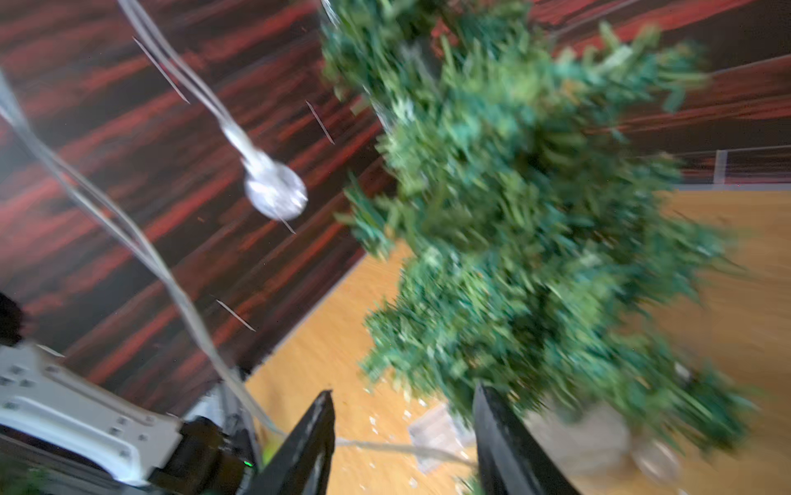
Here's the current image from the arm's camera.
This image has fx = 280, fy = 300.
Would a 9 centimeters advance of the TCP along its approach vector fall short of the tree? no
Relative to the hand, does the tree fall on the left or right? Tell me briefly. Right, that's it.
